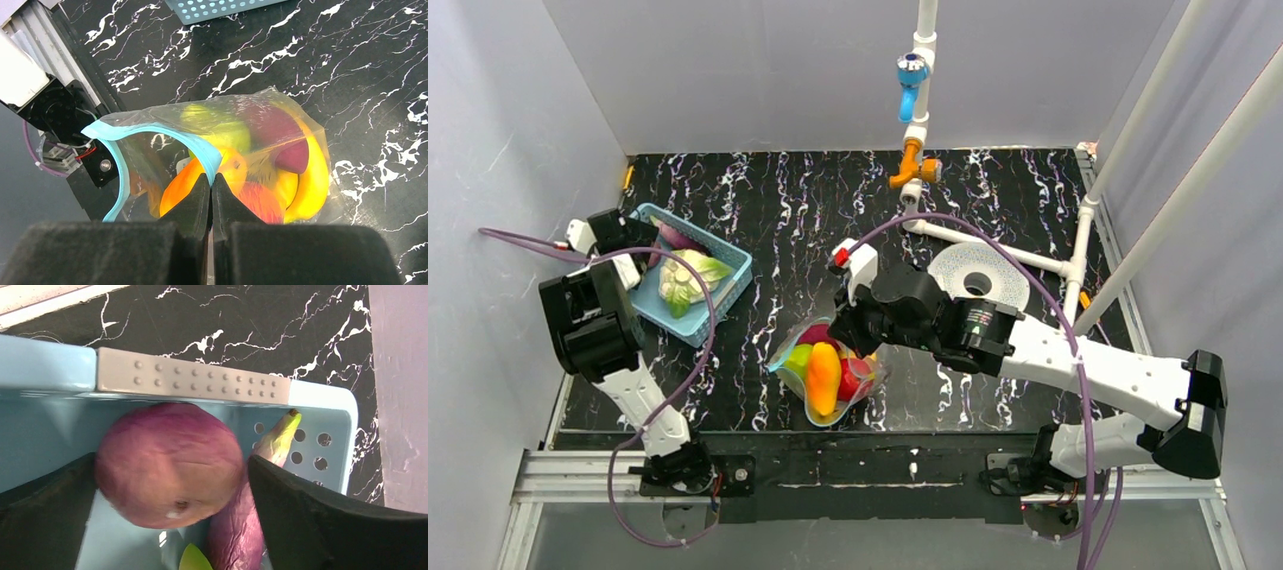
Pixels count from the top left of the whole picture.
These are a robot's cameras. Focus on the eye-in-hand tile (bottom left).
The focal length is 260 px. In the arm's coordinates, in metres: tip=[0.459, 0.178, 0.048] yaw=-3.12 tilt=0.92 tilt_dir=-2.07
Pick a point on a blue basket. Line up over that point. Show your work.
Blue basket: pixel (12, 362)
Going straight down, the gripper lands at: (172, 460)
Error right in the picture ≈ -0.077 m
Error up in the picture ≈ 0.044 m
Picture right, in the arm's axes = (cos(yaw), sin(yaw)) = (cos(-3.12), sin(-3.12)) = (-1.000, -0.022)
Picture up, in the arm's axes = (-sin(yaw), cos(yaw)) = (0.022, -1.000)
Move = error right × picture right + error up × picture up = -0.077 × (-1.000, -0.022) + 0.044 × (0.022, -1.000) = (0.078, -0.042) m
Goal = tip + move = (0.459, 0.178) + (0.078, -0.042) = (0.537, 0.136) m
Distance to move = √(0.078² + (-0.042)²) = 0.089 m
Already lined up (within 0.02 m)? 0.089 ≥ 0.02, so no
